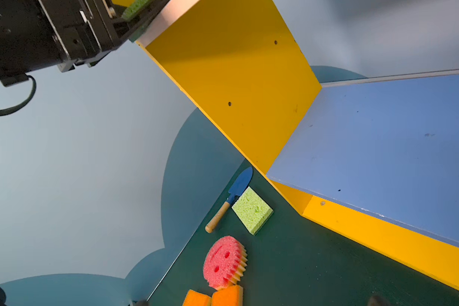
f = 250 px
Input: Measuring distance in pixels from the image's bottom edge, which of the pink sponge located at (225, 265) or the green sponge located at (252, 211) is closer?
Output: The pink sponge
Input: If y grows downward from the top of the photo, does the pink sponge located at (225, 265) have a smaller y than the green sponge located at (252, 211)?
Output: No
